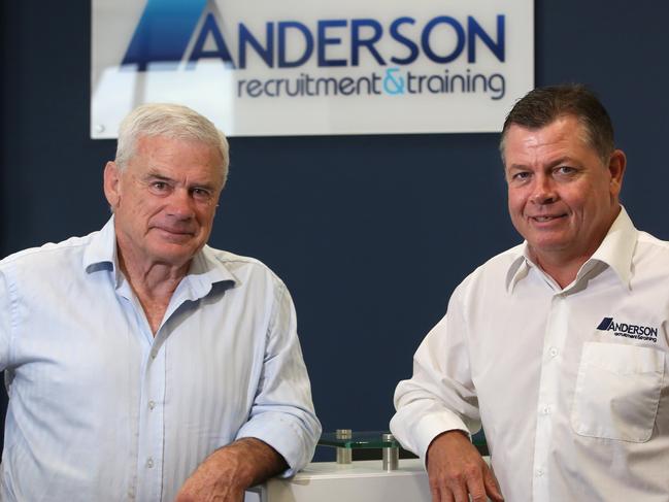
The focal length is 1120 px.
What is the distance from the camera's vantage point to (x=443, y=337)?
263 centimetres

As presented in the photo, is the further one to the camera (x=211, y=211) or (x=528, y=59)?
(x=528, y=59)

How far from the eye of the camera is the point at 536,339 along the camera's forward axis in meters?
2.41

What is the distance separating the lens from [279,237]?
4316mm

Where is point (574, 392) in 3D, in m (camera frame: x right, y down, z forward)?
(0.49, 0.29, 2.28)

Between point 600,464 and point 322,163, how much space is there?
2263mm

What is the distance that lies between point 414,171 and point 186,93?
3.04 ft

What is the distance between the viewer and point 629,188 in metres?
4.22

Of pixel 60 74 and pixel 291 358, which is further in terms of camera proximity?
pixel 60 74

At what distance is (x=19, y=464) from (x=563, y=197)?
1339 mm

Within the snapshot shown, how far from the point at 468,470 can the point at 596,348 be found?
36 cm

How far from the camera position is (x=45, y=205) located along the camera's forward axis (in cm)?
433

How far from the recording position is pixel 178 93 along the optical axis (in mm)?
4266

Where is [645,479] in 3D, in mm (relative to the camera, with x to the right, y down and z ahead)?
(619, 455, 2217)

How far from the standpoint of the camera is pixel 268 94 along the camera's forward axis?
168 inches

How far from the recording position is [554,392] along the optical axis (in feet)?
7.60

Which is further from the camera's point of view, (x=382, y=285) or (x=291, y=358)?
(x=382, y=285)

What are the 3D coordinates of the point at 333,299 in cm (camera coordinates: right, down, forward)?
(0, 19, 430)

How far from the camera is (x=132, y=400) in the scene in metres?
2.48

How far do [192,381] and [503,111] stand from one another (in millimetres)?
2101

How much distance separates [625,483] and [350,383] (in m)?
2.12
